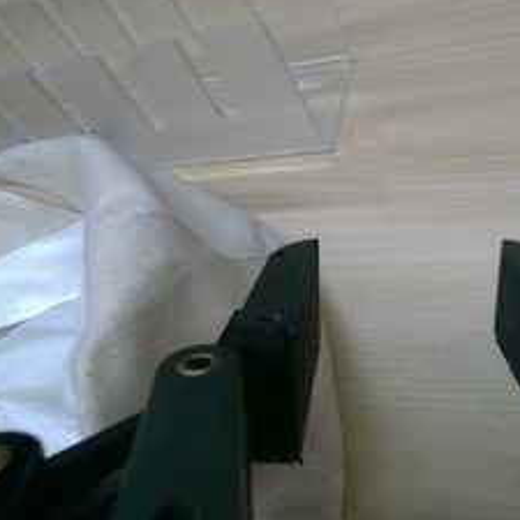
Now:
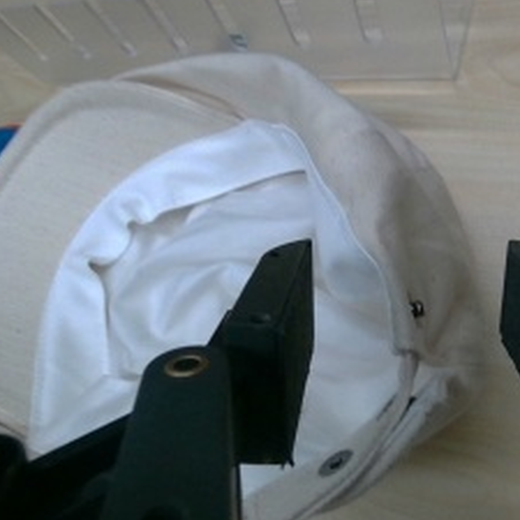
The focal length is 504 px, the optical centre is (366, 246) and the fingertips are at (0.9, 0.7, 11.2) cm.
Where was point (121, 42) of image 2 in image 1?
out of view
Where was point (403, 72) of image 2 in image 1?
[275, 151]
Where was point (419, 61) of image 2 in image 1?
[288, 136]
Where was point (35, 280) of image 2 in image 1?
out of view
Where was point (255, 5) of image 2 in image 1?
[101, 98]
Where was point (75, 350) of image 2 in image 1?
out of view
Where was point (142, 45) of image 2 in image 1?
out of view
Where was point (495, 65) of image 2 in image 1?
[375, 133]
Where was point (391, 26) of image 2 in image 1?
[248, 104]
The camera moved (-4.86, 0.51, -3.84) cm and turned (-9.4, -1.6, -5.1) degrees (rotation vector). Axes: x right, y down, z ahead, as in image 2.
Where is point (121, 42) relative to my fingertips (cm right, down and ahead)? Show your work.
Match in image 1: out of view, so can't triangulate
Depth ≈ 28.8 cm
Right of the camera ≈ -14.1 cm
Down from the camera ≈ -11.8 cm
From the fingertips = (right, down, depth) - fingertips = (-14.1, -11.8, 28.8) - (0.9, 0.7, 11.2) = (-15.0, -12.5, 17.6) cm
Would closing now pinch that exact spot? no
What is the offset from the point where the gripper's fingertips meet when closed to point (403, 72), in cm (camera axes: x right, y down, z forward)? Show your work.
Match in image 1: (275, 151)
Lens distortion: small
Corrected for the turn = (275, 151) rotated by (9.4, 1.6, 5.1) degrees = (298, 55)
Parallax in x = 298 - 403 = -105 px
Pixels from centre = 298 - 366 = -68 px
Depth = (focal length · move right - pixels from centre · move ahead) / parallax = (504 · (-4.86) - (-68) · (-3.84)) / (-105) = (-2449.44 - 261.12) / (-105) = -2710.56 / (-105) = 25.8 cm
Right of the camera = (x - centre x) · depth / focal length = (403 - 366) · 25.8 / 504 = 1.9 cm
Down from the camera = (y - centre y) · depth / focal length = (72 - 246) · 25.8 / 504 = -8.9 cm
From the fingertips = (right, down, depth) - fingertips = (1.9, -8.9, 25.8) - (0.9, 0.7, 11.2) = (1.0, -9.6, 14.6) cm
Would closing now pinch that exact spot? no
